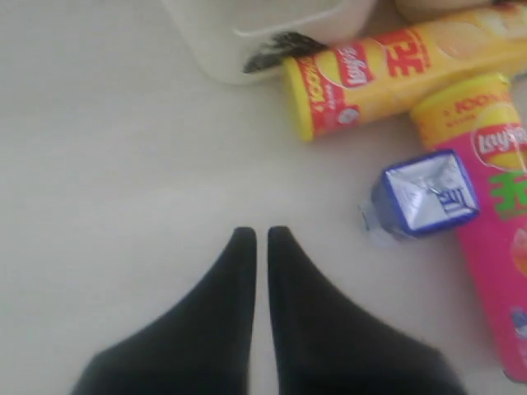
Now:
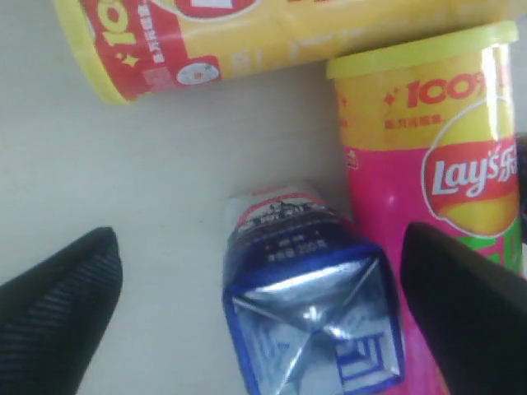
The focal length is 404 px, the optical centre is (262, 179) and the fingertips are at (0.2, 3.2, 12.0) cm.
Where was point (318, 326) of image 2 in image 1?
[428, 188]
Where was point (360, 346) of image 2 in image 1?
[451, 195]
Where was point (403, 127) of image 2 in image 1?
[456, 124]
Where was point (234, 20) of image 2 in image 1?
[367, 87]
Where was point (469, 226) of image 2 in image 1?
[505, 165]
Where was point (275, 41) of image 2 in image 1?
[385, 96]
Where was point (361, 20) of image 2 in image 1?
[425, 83]
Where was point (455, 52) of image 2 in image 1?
[474, 85]
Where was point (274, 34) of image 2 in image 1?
[385, 92]
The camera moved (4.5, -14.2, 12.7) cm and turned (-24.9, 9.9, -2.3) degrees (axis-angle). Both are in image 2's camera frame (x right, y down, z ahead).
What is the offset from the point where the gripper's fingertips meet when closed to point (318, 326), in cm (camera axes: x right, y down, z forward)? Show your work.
In image 1: (428, 188)
Lens distortion: small
Corrected for the turn = (428, 188) rotated by (24.9, -9.9, 2.3) degrees = (364, 13)
Parallax in y = 13 - 326 = -313 px
Pixels from centre = 13 - 179 = -166 px
Depth = (focal length * move down - pixels from centre * move ahead) / parallax = (404 * (-14.2) - (-166) * 12.7) / (-313) = (-5736.8 - (-2108.2)) / (-313) = -3628.6 / (-313) = 11.6 cm
Right of the camera = (x - centre x) * depth / focal length = (318 - 262) * 11.6 / 404 = 1.6 cm
Down from the camera = (y - centre y) * depth / focal length = (326 - 179) * 11.6 / 404 = 4.2 cm
From the fingertips = (right, down, depth) - fingertips = (1.6, 4.2, 11.6) - (0.2, 3.2, 12.0) = (1.4, 1.0, -0.4) cm
Between the fingers? yes
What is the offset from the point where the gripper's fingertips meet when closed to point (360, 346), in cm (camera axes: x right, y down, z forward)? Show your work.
In image 1: (451, 195)
Lens distortion: small
Corrected for the turn = (451, 195) rotated by (24.9, -9.9, 2.3) degrees = (384, 22)
Parallax in y = 22 - 346 = -324 px
Pixels from centre = 22 - 179 = -157 px
Depth = (focal length * move down - pixels from centre * move ahead) / parallax = (404 * (-14.2) - (-157) * 12.7) / (-324) = (-5736.8 - (-1993.9)) / (-324) = -3742.9 / (-324) = 11.6 cm
Right of the camera = (x - centre x) * depth / focal length = (360 - 262) * 11.6 / 404 = 2.8 cm
Down from the camera = (y - centre y) * depth / focal length = (346 - 179) * 11.6 / 404 = 4.8 cm
From the fingertips = (right, down, depth) - fingertips = (2.8, 4.8, 11.6) - (0.2, 3.2, 12.0) = (2.6, 1.6, -0.4) cm
Between the fingers? maybe
